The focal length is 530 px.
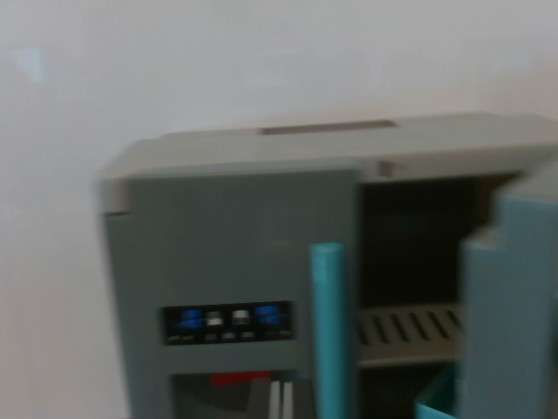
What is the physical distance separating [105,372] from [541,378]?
472mm

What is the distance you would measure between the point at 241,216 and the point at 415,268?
292 millimetres

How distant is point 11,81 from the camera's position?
0.51 meters

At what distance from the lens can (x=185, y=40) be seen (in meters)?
0.51

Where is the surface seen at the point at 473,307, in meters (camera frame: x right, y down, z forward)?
(0.098, 0.047, 0.274)

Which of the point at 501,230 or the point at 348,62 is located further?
the point at 348,62

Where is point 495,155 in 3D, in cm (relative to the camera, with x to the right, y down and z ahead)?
(13.6, -3.8, 34.3)

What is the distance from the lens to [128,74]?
512 millimetres

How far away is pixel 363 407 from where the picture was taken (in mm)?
398

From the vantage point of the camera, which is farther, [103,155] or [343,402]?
[103,155]

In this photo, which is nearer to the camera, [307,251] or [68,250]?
[307,251]

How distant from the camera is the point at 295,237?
0.33 metres

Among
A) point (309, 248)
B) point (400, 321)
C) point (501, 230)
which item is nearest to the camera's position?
point (501, 230)

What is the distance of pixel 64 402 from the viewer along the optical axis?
1.990 feet

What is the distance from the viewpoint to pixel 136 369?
1.163 feet

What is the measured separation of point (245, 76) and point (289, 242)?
0.24 m

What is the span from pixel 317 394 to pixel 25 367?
0.39 m

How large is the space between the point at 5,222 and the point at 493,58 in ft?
1.69

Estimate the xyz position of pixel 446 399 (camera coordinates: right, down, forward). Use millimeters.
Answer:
(101, 113, 330)

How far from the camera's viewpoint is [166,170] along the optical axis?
0.33 m

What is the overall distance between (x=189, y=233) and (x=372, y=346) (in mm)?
192

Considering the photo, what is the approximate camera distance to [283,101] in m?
0.53

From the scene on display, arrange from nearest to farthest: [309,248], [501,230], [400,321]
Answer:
[501,230] → [309,248] → [400,321]
